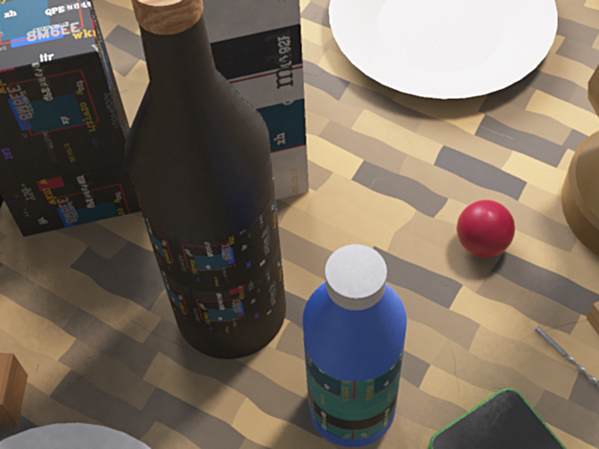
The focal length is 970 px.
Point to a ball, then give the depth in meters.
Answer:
[486,228], 0.645 meters

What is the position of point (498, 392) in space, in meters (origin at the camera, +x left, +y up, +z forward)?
(-0.127, -0.107, 0.614)

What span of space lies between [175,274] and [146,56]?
0.16 m

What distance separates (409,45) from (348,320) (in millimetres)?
356

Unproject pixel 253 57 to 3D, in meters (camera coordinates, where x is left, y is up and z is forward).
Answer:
(0.027, 0.100, 0.576)

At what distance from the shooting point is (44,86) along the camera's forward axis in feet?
1.89

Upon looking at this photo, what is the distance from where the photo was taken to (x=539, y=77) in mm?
760

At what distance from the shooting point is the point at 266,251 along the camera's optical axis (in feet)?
1.82

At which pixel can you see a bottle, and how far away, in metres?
[205,188], 0.479 metres

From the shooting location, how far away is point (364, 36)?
0.78m

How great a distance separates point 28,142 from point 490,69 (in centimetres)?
35.7

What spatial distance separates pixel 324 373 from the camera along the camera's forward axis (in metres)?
0.52

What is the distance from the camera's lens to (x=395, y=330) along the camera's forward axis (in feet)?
1.65

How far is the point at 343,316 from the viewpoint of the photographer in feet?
1.59

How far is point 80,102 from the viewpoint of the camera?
59.5 centimetres
